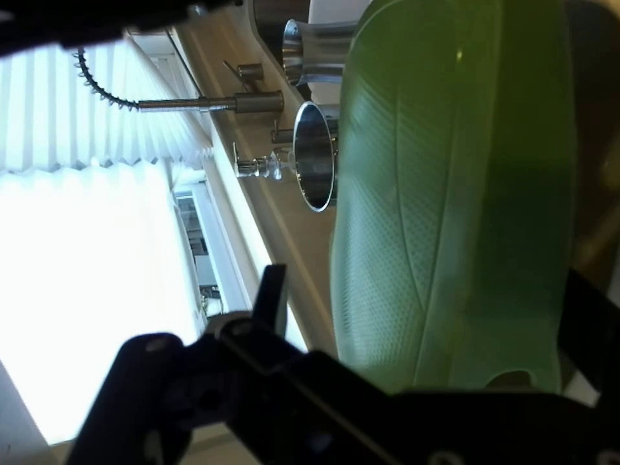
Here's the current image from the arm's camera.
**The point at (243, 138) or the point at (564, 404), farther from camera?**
the point at (243, 138)

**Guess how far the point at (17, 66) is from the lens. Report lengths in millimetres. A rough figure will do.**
approximately 1343 mm

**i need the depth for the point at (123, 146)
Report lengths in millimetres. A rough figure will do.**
approximately 1160 mm

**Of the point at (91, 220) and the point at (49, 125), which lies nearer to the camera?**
the point at (91, 220)

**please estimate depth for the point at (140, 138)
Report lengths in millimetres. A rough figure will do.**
approximately 1189 mm

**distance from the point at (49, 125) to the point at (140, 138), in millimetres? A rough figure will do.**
approximately 218 mm

